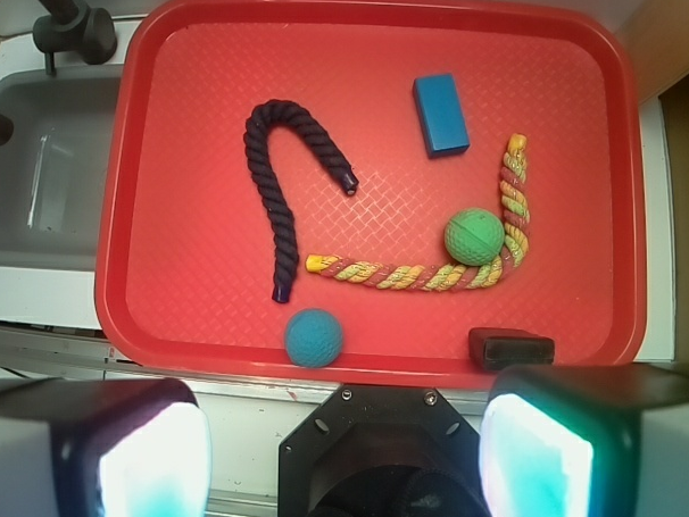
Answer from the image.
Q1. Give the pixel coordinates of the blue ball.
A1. (314, 336)

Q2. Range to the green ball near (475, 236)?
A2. 25.5 centimeters

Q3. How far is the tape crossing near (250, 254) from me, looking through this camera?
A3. can't see any tape crossing

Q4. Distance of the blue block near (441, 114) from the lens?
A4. 29.0 centimeters

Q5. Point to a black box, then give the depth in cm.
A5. (511, 348), 24.2 centimeters

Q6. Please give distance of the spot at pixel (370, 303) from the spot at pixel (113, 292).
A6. 19.7 centimeters

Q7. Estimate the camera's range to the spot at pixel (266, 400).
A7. 28.0 centimeters

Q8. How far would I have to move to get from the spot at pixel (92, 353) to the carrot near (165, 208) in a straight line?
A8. not in frame

